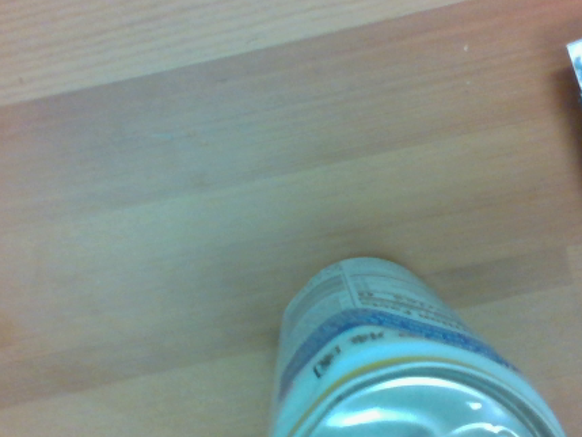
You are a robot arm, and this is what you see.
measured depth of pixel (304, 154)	0.283 m.
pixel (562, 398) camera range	0.284 m.
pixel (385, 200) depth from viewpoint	0.283 m.
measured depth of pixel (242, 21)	0.283 m.
